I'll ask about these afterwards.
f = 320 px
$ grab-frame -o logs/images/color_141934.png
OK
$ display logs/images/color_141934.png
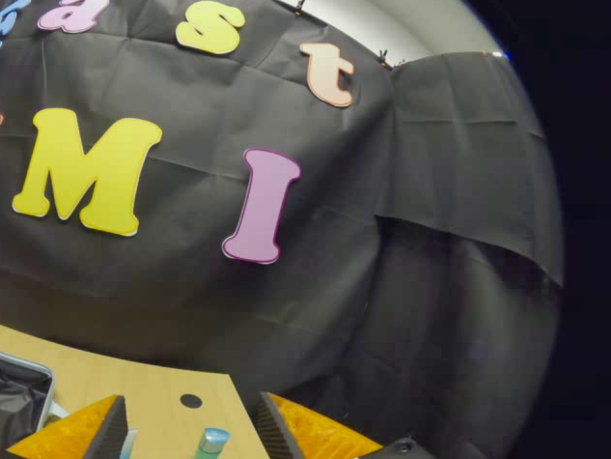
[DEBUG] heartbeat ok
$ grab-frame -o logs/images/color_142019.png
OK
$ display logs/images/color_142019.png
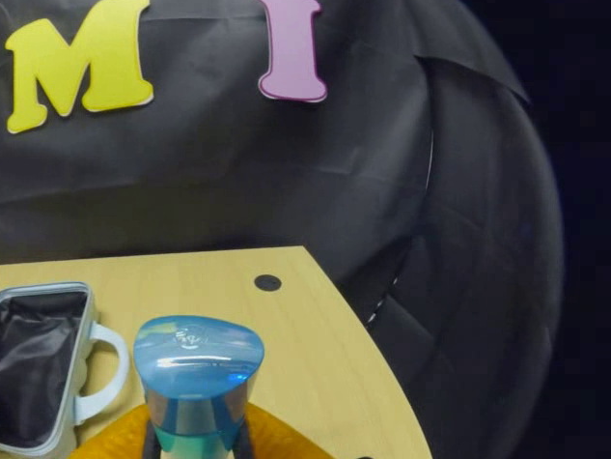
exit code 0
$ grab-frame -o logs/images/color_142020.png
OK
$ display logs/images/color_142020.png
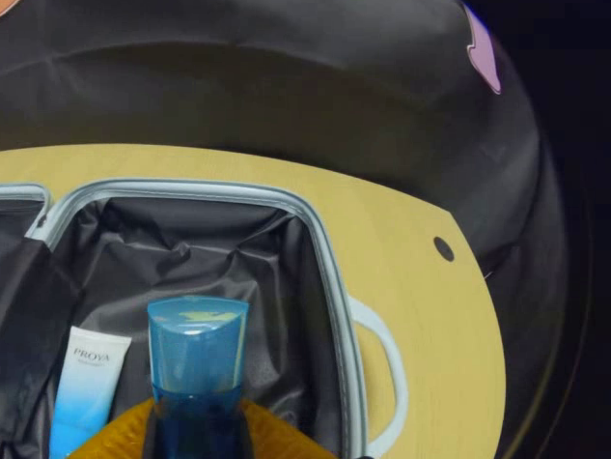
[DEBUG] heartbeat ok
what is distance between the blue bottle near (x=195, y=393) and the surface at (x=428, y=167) About 71.2 centimeters.
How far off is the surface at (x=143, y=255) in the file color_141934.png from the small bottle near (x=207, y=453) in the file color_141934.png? About 54.2 centimeters.
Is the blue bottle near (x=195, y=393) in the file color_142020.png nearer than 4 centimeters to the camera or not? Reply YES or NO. NO.
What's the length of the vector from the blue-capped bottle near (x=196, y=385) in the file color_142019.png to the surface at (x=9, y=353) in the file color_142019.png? About 51.2 centimeters.
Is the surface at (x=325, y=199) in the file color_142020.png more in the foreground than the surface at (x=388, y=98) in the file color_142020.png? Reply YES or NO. YES.
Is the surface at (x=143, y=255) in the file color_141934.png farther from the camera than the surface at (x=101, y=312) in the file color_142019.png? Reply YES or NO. YES.
